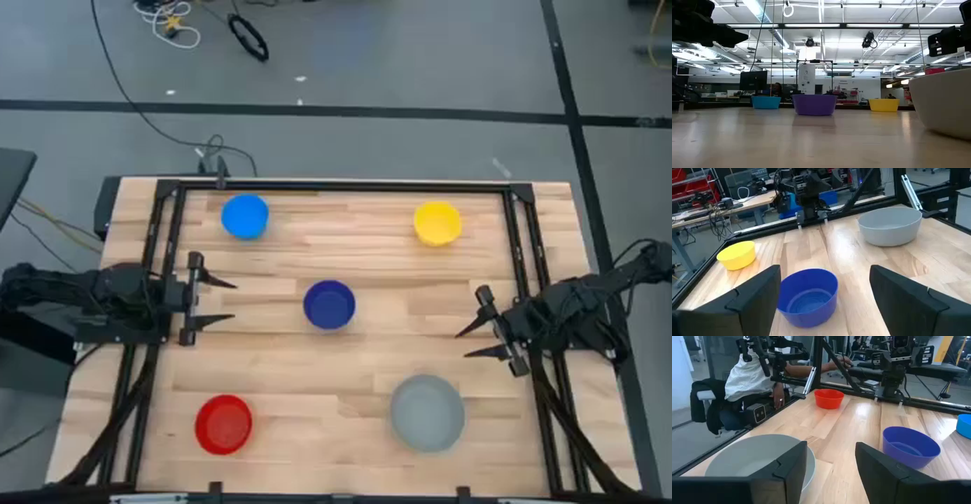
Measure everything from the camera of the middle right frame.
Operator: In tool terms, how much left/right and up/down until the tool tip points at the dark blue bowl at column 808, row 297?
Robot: Left: 14 mm; down: 177 mm
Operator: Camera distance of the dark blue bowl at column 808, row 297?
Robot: 377 mm
